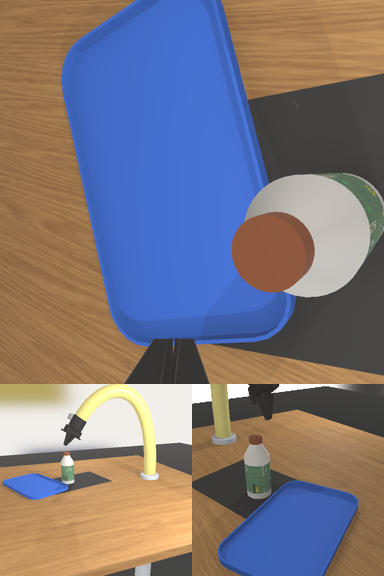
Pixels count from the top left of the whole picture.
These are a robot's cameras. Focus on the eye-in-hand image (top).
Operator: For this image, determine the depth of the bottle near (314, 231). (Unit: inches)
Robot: Looks like 6.0 inches.
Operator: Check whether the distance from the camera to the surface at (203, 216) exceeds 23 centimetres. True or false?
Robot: True
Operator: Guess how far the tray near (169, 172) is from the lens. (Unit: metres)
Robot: It's roughly 0.341 metres from the lens.
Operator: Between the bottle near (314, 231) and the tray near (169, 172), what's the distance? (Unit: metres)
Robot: Roughly 0.205 metres in a straight line.
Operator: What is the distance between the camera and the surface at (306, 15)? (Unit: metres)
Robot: Roughly 0.273 metres from the viewpoint.
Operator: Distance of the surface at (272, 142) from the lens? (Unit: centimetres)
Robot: About 29.1 centimetres from the camera.
